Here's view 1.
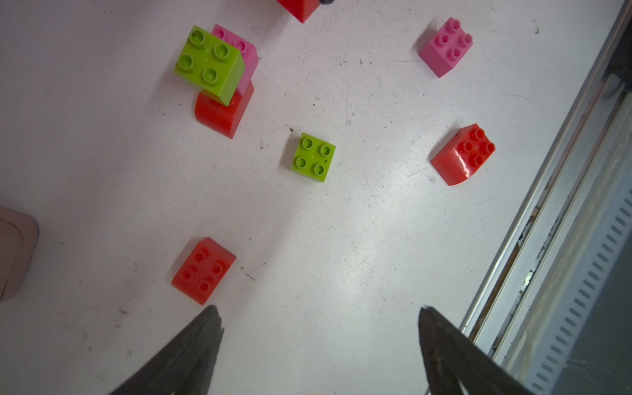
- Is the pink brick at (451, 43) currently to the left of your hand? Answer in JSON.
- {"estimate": false}
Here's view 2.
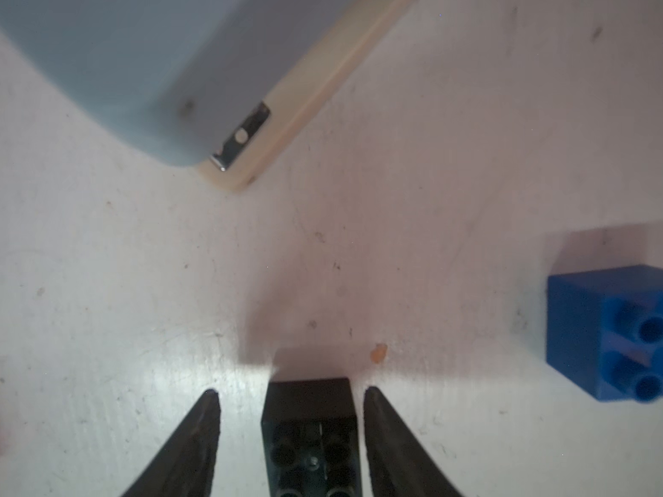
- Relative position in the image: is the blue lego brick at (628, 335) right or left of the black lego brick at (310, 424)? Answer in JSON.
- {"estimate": "right"}
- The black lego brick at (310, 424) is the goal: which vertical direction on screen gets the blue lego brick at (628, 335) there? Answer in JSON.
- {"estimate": "down"}
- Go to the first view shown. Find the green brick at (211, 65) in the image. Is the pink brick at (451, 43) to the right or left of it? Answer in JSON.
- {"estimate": "right"}
